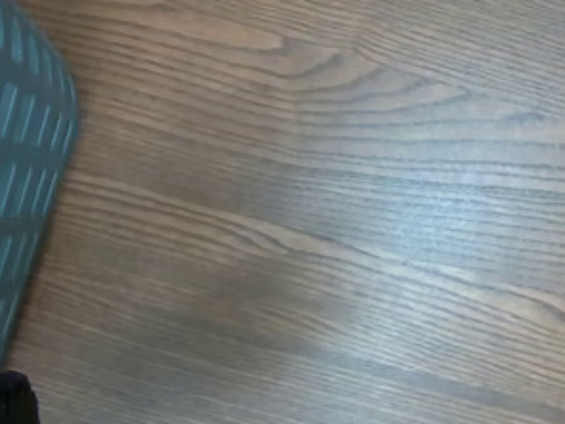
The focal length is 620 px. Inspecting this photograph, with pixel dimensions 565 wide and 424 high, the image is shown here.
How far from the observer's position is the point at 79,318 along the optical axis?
0.418 metres

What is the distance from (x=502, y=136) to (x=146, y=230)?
9.70 inches

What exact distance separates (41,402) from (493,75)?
36.6 cm

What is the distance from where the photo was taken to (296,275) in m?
0.413

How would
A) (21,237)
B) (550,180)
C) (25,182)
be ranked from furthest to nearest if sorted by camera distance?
(550,180) > (21,237) > (25,182)

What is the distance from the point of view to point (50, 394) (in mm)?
418

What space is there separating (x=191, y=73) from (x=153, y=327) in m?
0.168

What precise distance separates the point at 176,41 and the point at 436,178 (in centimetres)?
19.6

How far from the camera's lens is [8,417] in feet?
0.312

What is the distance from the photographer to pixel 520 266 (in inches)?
16.02

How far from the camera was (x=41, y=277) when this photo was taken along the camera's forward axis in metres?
0.420

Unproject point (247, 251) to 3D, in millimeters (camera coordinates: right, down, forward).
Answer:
(-22, 25, 415)

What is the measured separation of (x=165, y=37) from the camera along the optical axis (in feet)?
1.373

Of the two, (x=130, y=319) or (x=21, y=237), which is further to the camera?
(x=130, y=319)

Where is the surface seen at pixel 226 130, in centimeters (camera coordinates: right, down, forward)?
(-3.6, -5.4, 41.6)

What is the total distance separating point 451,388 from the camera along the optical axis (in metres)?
0.408

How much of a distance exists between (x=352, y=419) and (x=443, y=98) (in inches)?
8.77

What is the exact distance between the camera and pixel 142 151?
0.418m

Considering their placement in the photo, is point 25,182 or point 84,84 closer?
point 25,182

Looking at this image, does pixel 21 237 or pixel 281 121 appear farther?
pixel 281 121

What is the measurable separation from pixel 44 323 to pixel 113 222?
0.254ft

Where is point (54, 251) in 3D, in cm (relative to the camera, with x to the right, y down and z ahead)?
(-14.5, 2.5, 41.9)

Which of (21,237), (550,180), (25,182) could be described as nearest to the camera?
(25,182)
